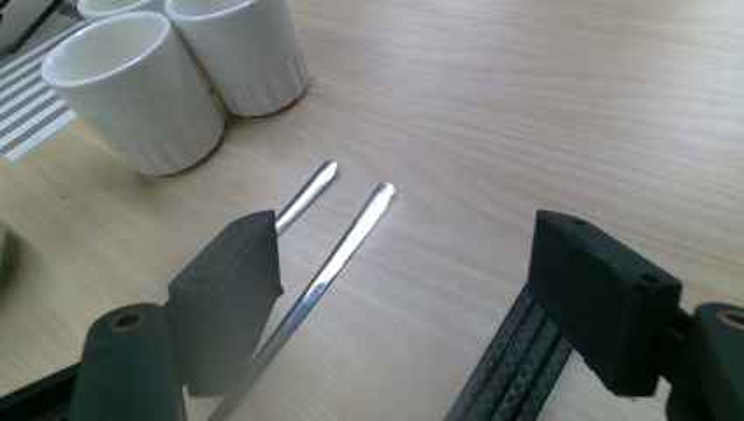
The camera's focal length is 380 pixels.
If I tell you to grab whichever is farther left in the image, which do you take, the white cup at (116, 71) or the black carbon strip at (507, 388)? The white cup.
If the black carbon strip and the white cup were accidentally swapped, on which side of the black carbon strip would the white cup then be, left or right? Right.
